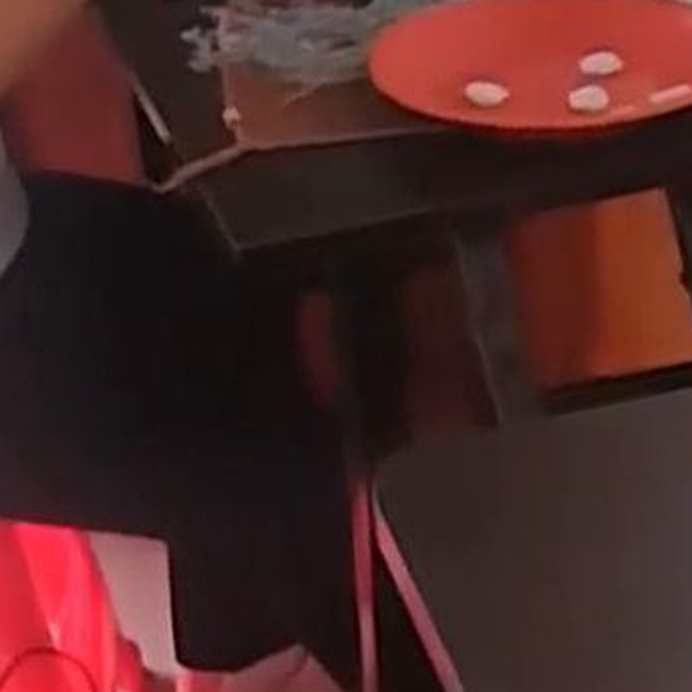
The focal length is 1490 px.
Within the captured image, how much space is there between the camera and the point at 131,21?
0.94 m

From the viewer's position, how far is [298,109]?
784 millimetres

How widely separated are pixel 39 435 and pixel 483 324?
0.28 m

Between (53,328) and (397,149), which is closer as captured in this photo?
(397,149)

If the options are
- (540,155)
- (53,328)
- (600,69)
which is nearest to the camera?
(540,155)

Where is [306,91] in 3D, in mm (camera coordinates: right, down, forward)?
(-22, -143, 834)

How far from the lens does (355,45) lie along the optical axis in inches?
34.49

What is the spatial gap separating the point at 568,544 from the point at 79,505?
0.46 metres

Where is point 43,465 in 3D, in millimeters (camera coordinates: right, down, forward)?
(-189, 75, 927)

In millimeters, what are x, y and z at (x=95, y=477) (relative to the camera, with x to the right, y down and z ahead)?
(-156, 82, 928)

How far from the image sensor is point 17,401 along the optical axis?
0.92 m

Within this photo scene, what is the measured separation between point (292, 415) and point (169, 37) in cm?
24.9

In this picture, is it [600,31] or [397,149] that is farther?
[600,31]

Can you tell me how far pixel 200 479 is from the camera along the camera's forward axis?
0.92 meters

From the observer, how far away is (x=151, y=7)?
962mm

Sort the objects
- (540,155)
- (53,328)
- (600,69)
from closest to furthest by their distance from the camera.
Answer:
(540,155)
(600,69)
(53,328)

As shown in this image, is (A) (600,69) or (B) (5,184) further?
(B) (5,184)

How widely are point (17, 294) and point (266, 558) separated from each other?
0.24 m

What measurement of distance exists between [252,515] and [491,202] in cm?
31.1

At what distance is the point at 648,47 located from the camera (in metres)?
0.82

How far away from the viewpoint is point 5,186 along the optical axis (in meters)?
0.96

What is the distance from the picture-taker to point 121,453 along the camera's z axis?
3.005 ft

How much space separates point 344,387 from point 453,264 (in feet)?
0.36
